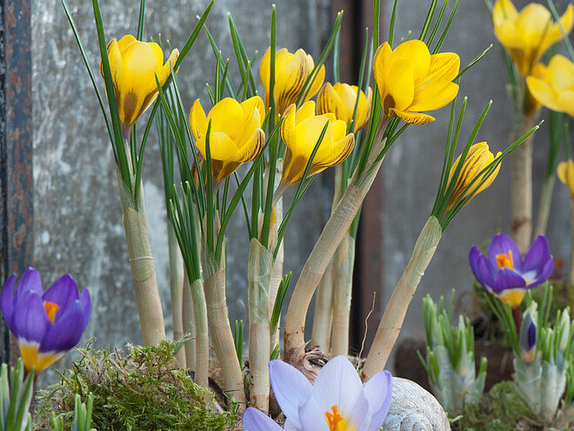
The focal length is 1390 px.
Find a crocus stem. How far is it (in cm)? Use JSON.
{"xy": [328, 250], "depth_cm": 47.1}
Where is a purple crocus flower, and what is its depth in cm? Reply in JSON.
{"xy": [332, 415], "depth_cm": 41.9}
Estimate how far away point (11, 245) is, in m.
0.533
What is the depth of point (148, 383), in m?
0.459
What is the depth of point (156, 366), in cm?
45.9
